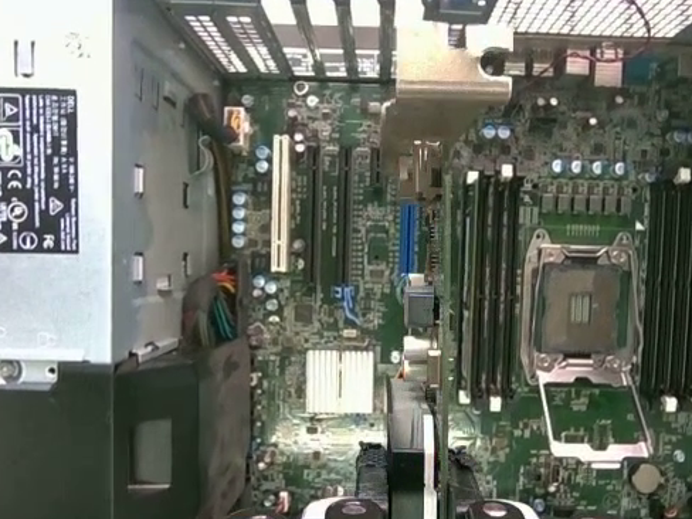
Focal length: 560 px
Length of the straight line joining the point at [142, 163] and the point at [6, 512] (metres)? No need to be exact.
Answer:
Around 0.16 m
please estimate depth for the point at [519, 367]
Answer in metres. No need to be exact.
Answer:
Around 0.36 m
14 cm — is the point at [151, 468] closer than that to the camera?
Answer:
No
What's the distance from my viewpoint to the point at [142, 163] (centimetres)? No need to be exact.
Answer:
Around 26 cm
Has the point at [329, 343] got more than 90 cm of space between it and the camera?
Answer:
No
